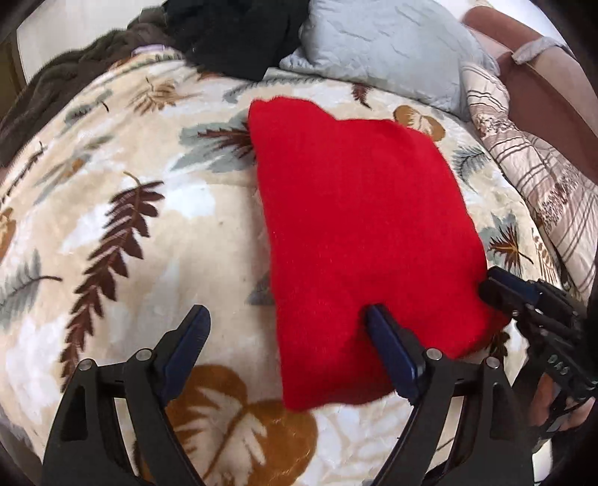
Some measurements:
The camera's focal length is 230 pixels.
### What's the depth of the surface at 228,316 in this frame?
5.5 inches

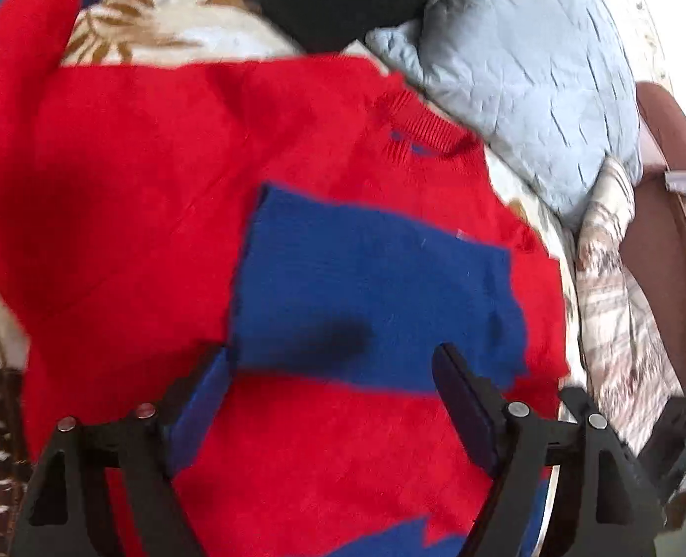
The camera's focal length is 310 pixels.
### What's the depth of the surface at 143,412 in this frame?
2.6 inches

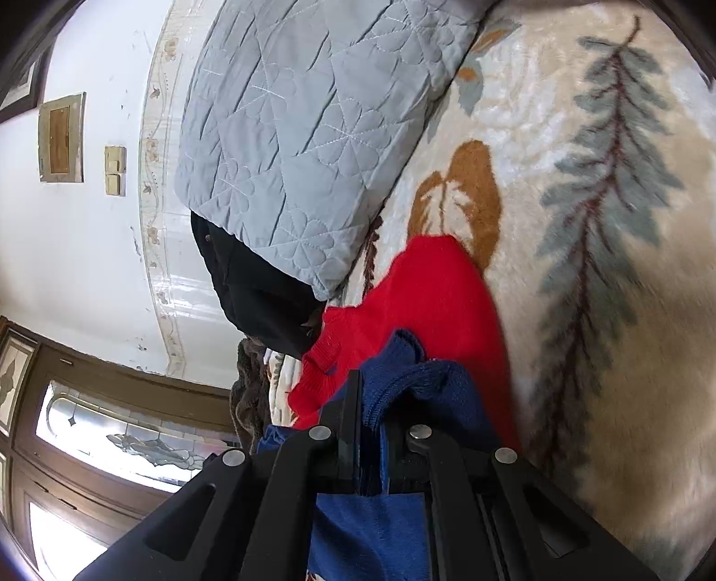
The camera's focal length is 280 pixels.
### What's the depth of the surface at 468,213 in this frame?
6.5 inches

